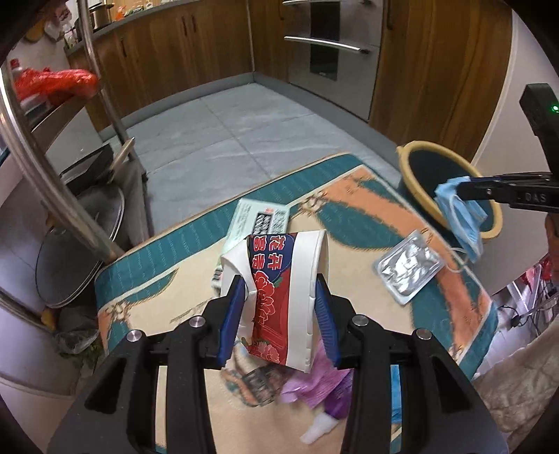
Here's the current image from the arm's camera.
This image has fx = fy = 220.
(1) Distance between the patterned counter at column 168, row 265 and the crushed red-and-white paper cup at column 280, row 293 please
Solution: roughly 20.3 centimetres
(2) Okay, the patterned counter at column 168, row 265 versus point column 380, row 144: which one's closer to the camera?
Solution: The patterned counter at column 168, row 265 is in front.
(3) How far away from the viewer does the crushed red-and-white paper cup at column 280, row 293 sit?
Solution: 11.9 centimetres or so.
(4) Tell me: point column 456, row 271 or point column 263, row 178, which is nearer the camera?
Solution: Point column 456, row 271 is nearer the lens.
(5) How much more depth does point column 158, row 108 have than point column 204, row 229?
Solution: 84.9 centimetres farther.
